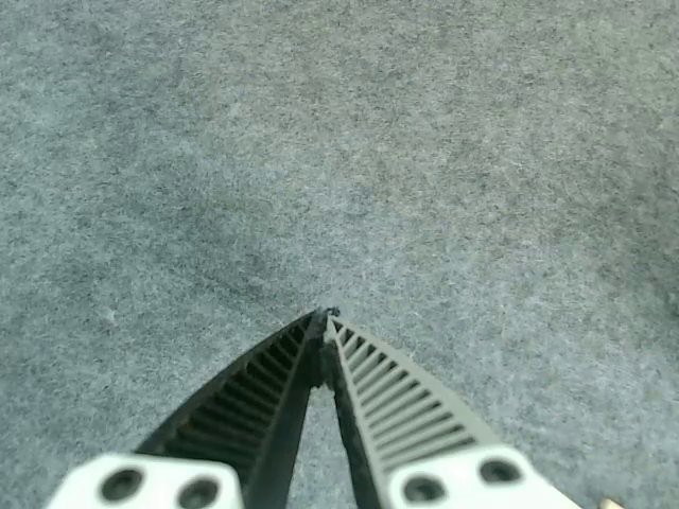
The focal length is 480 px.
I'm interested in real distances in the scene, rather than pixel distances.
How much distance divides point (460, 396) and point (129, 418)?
0.126m

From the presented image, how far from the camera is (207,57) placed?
0.240m

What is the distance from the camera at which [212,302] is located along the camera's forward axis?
196mm

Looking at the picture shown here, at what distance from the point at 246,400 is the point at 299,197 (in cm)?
13.2

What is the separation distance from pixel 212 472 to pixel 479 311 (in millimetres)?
152

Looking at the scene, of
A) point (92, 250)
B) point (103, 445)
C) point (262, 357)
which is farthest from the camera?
point (92, 250)

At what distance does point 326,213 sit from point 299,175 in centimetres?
2.3

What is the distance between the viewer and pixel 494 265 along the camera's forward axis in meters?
0.211

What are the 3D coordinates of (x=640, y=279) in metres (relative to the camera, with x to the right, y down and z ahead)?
(0.134, 0.012, 0.213)

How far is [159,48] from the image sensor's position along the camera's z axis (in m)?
0.241

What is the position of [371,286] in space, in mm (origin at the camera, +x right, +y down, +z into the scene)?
(14, 14, 203)

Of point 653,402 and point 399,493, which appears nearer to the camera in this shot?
point 399,493

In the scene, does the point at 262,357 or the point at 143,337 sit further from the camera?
the point at 143,337

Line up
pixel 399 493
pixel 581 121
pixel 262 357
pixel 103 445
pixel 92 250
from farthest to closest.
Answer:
pixel 581 121 > pixel 92 250 > pixel 103 445 > pixel 262 357 > pixel 399 493

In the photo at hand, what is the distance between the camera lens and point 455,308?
202 mm

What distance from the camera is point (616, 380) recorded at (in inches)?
7.73

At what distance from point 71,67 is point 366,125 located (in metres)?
0.146

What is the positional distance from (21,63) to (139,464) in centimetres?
23.7

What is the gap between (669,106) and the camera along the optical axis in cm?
24.9

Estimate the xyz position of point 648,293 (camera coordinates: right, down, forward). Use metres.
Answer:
(0.136, 0.018, 0.211)

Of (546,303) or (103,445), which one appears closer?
(103,445)

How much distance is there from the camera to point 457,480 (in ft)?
0.233

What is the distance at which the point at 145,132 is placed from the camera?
22.3cm
